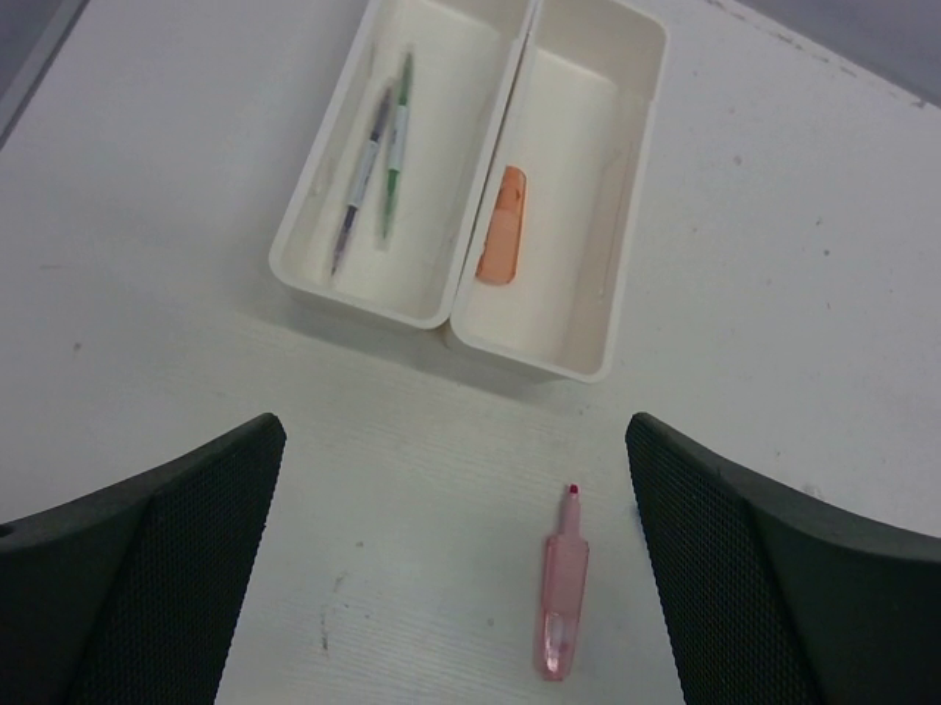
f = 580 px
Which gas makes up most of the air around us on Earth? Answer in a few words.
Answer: Nitrogen gas
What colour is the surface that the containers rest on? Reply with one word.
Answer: White
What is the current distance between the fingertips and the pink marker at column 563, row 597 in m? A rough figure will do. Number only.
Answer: 0.24
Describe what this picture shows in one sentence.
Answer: Two dark gripper fingers are over a pale, marked surface with a pink marker-like object on it, near two white open containers, one holding two thin pen-like items and the other an orange object.
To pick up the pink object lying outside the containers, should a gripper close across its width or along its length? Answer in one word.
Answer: Width
